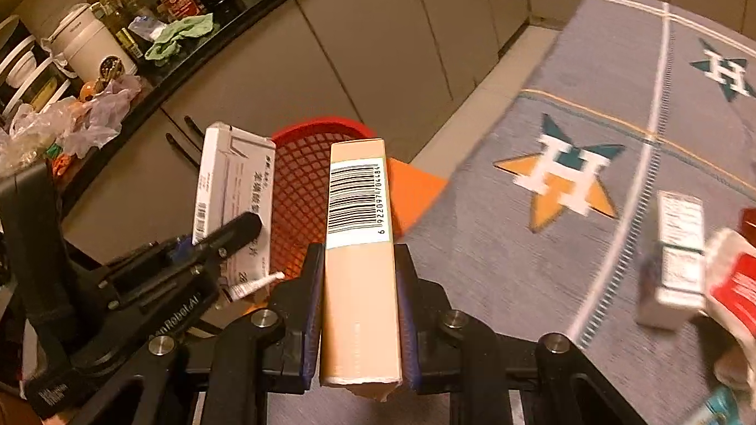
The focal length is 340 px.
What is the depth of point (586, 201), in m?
0.201
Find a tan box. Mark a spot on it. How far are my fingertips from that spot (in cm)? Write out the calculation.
Where the fingertips would meet: at (356, 258), depth ≈ 12.9 cm
Tan box: at (358, 253), depth ≈ 10.8 cm
Ahead = object depth - fingertip depth = 10.8 - 12.9 = -2.1 cm
Right of the fingertips ≈ 0.0 cm
Down from the fingertips ≈ -0.8 cm
Straight-line distance = sqrt(ahead^2 + right^2 + down^2) = sqrt((-2.1)^2 + 0.0^2 + (-0.8)^2) = 2.2 cm
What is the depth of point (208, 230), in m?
0.196
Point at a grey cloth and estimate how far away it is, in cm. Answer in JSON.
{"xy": [608, 126], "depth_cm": 22.7}
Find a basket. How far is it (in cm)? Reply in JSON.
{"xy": [304, 186], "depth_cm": 43.2}
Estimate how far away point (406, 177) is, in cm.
50.3
